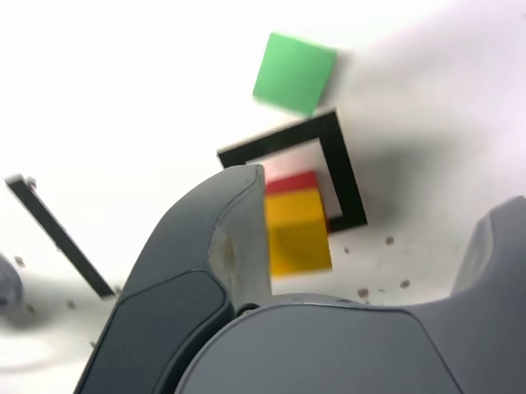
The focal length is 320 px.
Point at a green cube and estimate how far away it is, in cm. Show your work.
Pixel: (293, 72)
Edge pixels: (284, 109), (304, 42)
Size in pixels = √((304 − 284)² + (109 − 42)²) = 70 px
Actual size ≈ 3.9 cm
Depth = focal length × actual size / size in pixels = 320 × 3.9 / 70 = 17.8 cm
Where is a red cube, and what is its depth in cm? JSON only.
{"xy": [290, 182], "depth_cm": 24.8}
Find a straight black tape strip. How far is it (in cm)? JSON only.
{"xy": [62, 239], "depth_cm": 30.9}
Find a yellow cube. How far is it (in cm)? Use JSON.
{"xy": [298, 230], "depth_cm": 19.9}
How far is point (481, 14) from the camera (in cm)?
20.1
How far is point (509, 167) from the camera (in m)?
0.25
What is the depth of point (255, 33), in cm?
21.5
